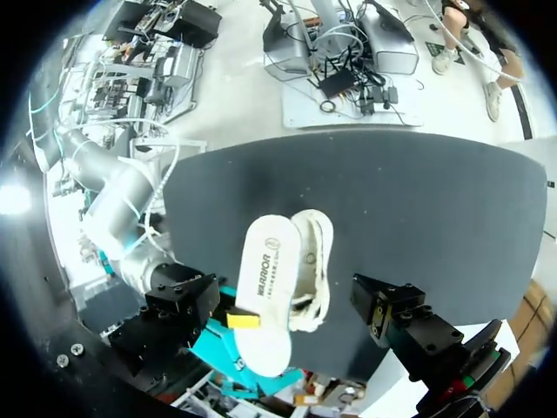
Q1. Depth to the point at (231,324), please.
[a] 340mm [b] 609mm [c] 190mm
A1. [c]

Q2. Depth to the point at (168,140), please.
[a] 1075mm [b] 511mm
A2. [a]

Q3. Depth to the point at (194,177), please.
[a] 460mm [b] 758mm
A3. [a]

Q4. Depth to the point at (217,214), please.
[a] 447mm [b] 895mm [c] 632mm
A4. [a]

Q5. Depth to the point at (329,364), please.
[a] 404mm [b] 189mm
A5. [a]

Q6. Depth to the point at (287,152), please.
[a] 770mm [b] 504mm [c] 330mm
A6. [c]

